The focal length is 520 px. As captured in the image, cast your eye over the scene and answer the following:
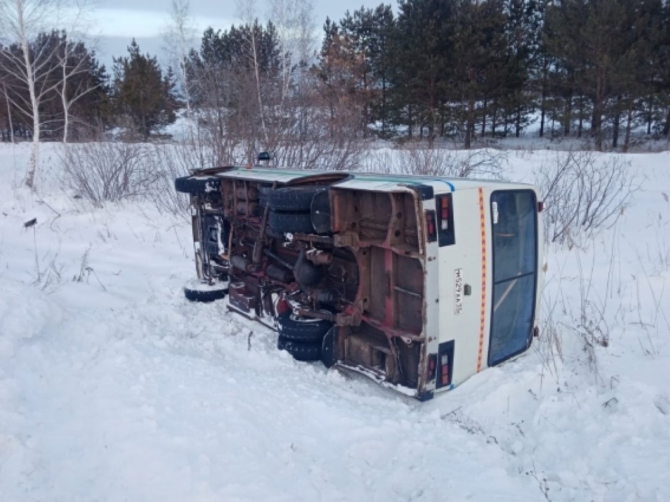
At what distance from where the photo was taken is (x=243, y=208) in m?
6.04

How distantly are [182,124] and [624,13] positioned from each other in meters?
20.6

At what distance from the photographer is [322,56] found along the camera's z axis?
2988 centimetres

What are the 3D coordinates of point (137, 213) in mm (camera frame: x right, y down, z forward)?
(-4788, -917, 12511)

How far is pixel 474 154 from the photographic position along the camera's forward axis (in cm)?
1248

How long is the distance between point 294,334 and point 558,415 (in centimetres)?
220

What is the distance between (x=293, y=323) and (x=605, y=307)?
323cm

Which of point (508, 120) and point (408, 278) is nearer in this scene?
point (408, 278)

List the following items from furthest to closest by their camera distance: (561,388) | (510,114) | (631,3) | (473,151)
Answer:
(510,114) > (631,3) > (473,151) > (561,388)

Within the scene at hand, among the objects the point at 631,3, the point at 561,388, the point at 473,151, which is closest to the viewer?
the point at 561,388

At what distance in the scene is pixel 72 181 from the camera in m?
16.2

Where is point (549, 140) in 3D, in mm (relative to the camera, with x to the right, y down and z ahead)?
(12358, -6341, 30068)

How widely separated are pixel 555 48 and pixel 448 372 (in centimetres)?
2563

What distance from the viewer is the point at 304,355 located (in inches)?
183

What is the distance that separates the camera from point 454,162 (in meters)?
12.0

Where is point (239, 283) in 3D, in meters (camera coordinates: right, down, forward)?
(-1.16, 0.39, 6.30)

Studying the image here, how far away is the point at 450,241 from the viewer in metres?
3.79

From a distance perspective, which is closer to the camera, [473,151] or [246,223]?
[246,223]

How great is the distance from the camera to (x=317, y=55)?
2836 cm

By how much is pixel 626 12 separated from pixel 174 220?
2320 cm

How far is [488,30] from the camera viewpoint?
89.8ft

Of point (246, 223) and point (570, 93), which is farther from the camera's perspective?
point (570, 93)

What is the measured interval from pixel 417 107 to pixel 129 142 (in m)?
18.3
